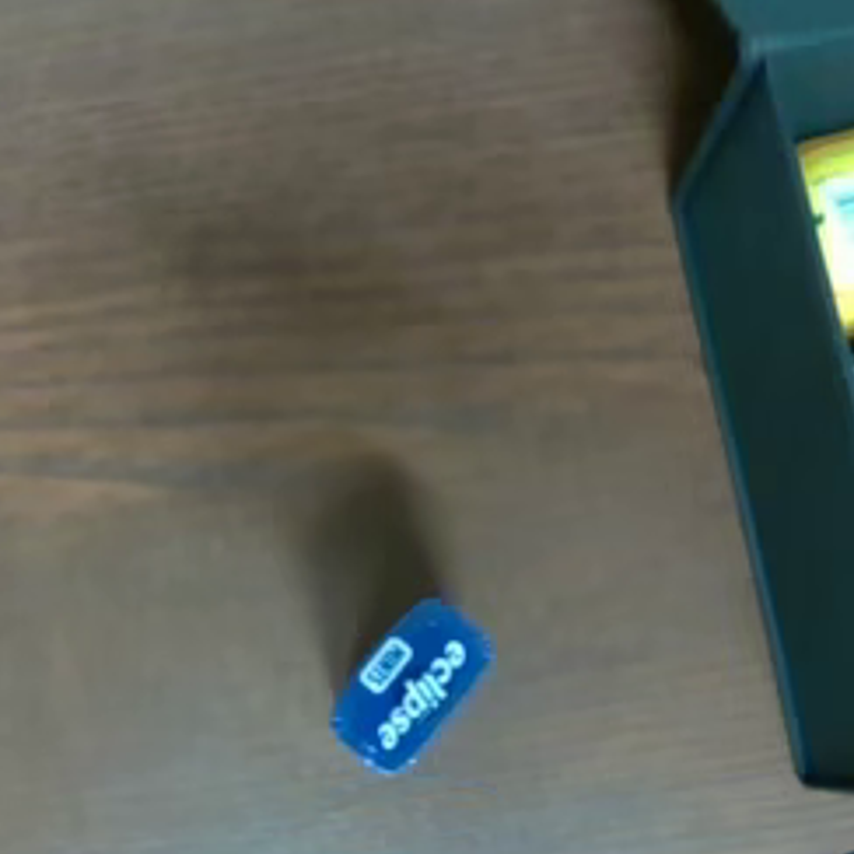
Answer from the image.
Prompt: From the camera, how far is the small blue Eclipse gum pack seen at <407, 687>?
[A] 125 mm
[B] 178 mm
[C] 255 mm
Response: [C] 255 mm

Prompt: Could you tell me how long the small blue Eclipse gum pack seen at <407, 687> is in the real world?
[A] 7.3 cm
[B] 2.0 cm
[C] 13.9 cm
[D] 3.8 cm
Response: [D] 3.8 cm

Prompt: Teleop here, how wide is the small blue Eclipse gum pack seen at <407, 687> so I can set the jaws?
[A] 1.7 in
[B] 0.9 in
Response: [B] 0.9 in

